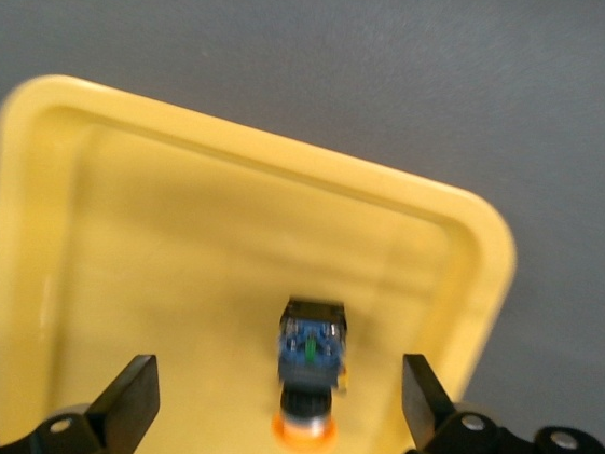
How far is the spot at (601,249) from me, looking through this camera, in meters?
approx. 0.223 meters
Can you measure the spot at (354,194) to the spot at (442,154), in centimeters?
approx. 5.1 centimeters
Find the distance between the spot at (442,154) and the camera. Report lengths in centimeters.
approx. 22.1 centimeters
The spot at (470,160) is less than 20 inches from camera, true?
yes
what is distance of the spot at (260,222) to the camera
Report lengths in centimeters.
approx. 23.9 centimeters
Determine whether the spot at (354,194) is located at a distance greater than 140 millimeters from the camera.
yes
